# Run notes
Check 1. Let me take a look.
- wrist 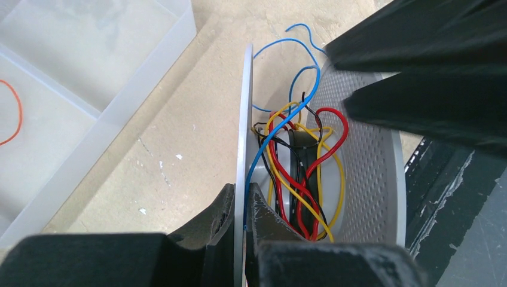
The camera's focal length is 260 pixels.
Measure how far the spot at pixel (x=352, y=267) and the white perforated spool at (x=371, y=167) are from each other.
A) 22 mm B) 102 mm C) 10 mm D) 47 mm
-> B) 102 mm
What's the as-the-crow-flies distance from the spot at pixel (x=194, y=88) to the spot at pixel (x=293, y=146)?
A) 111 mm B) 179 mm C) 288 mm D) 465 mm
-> B) 179 mm
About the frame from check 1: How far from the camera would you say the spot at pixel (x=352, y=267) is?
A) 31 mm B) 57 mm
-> A) 31 mm
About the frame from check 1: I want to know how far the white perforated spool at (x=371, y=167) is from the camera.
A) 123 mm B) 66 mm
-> A) 123 mm
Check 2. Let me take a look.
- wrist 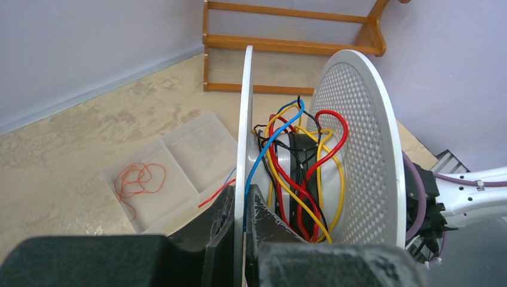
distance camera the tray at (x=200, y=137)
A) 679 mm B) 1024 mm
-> A) 679 mm
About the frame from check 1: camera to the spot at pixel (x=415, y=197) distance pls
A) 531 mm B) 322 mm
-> B) 322 mm
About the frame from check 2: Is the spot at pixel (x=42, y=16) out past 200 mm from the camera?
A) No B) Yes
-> B) Yes
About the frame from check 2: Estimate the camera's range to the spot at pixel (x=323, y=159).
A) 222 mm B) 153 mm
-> B) 153 mm
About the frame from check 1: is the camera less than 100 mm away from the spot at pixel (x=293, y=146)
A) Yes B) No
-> B) No
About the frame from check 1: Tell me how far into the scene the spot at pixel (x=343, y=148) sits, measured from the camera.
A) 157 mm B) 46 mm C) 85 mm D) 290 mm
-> A) 157 mm
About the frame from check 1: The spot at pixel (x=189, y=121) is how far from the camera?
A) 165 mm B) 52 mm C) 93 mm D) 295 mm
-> D) 295 mm
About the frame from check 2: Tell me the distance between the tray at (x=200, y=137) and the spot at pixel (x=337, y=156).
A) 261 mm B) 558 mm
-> B) 558 mm
